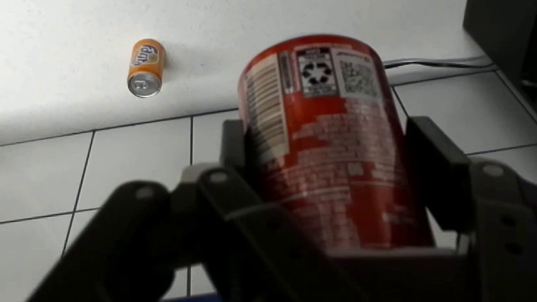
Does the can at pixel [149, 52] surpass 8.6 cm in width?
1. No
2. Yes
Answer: 1. No
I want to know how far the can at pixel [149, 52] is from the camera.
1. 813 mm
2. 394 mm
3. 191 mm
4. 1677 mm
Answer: 1. 813 mm
